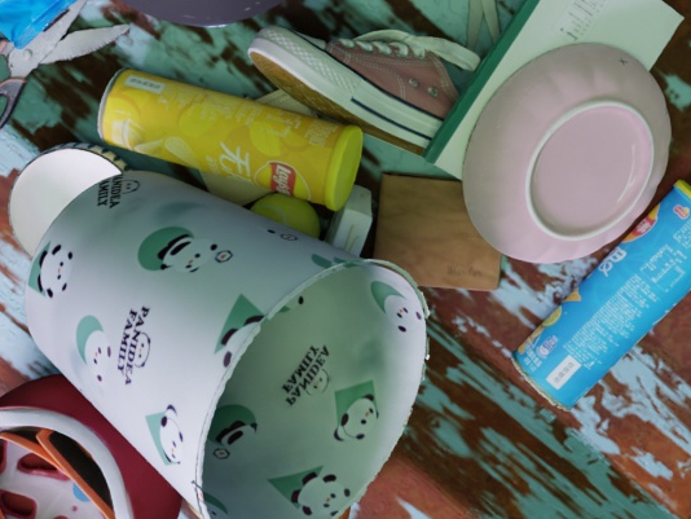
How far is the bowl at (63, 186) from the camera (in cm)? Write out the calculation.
Opposite edges: (16, 240), (113, 152)
Actual size parallel to the image plane ≈ 11.5 cm
Size in pixels = √((113 - 16)² + (240 - 152)²) = 131 px
Focal length ≈ 1190 px
Distance = focal length × actual size / size in pixels = 1190 × 11.5 / 131 = 104.5 cm
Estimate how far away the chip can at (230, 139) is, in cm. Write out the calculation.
Opposite edges: (100, 101), (357, 174)
Actual size parallel to the image plane ≈ 22.2 cm
Size in pixels = √((357 - 100)² + (174 - 101)²) = 267 px
Distance = focal length × actual size / size in pixels = 1190 × 22.2 / 267 = 98.9 cm
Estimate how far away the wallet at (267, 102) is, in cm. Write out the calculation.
Opposite edges: (301, 102), (215, 191)
Actual size parallel to the image plane ≈ 10.8 cm
Size in pixels = √((301 - 215)² + (191 - 102)²) = 124 px
Distance = focal length × actual size / size in pixels = 1190 × 10.8 / 124 = 103.6 cm
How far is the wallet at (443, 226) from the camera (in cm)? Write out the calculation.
Opposite edges: (373, 255), (501, 255)
Actual size parallel to the image plane ≈ 11.1 cm
Size in pixels = 501 - 373 = 128 px
Distance = focal length × actual size / size in pixels = 1190 × 11.1 / 128 = 103.2 cm
